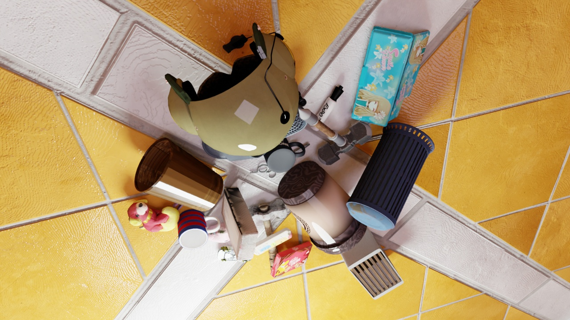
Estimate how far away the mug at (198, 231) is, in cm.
107.8
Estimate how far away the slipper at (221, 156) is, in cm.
94.0
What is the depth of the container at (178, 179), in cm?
95.6
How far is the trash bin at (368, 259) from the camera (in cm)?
132.3
